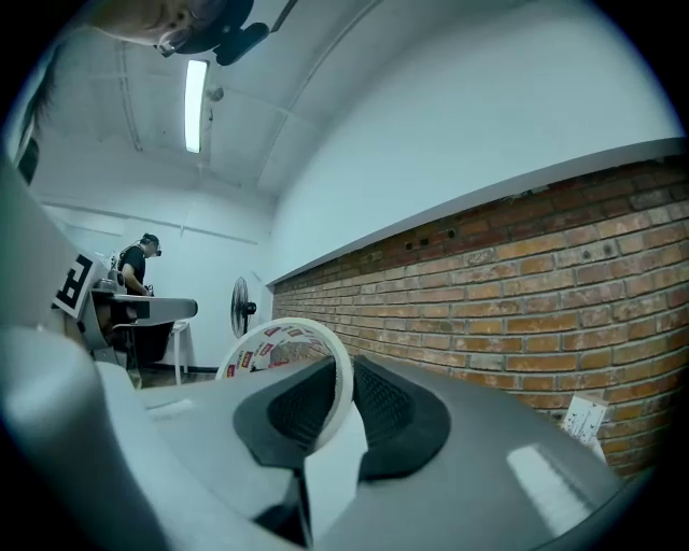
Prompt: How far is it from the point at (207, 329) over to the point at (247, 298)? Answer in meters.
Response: Roughly 1.00 m.

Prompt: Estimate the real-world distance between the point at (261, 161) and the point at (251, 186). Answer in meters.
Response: Roughly 0.71 m.

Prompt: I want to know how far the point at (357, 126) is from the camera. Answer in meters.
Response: Roughly 1.03 m.

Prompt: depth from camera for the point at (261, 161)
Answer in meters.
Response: Roughly 2.31 m.

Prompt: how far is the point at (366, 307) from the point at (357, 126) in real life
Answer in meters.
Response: Roughly 1.37 m.

